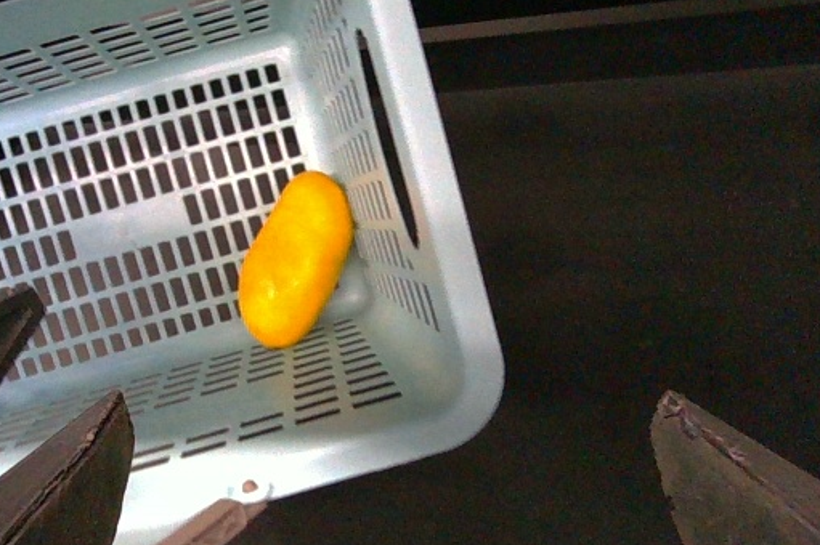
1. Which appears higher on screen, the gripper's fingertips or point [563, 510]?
The gripper's fingertips.
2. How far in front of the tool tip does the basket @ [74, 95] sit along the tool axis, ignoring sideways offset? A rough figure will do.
Around 38cm.
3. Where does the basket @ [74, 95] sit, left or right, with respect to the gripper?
Left.
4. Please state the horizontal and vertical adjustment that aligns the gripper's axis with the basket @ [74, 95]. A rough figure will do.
Left: 19cm, then down: 5cm.
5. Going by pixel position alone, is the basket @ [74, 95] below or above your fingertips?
Above.
